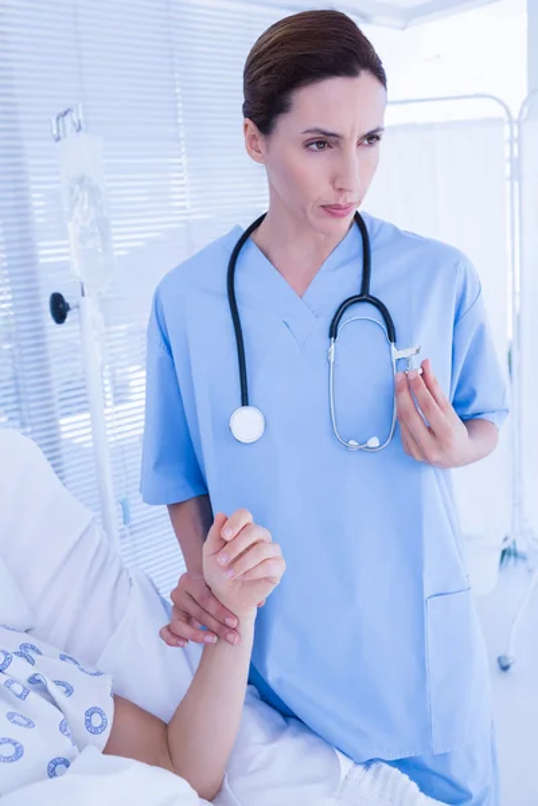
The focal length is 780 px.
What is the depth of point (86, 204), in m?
1.664
